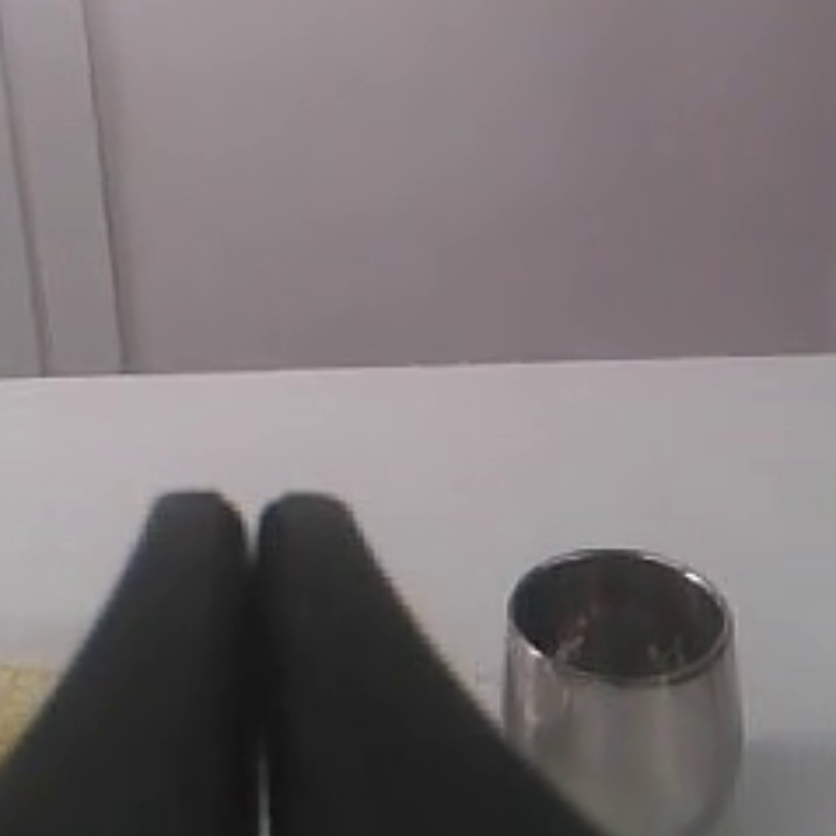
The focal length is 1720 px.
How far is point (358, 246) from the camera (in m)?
1.309
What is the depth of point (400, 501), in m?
0.766
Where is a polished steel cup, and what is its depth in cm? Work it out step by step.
Position in the image: (624, 704)
Edge pixels: (505, 704), (739, 704)
Span in the image = 739 - 505 = 234 px
True span ≈ 7.2 cm
Distance from the camera = focal length * true span / span in the image = 1720 * 7.2 / 234 = 52.9 cm
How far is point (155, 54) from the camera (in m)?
1.263
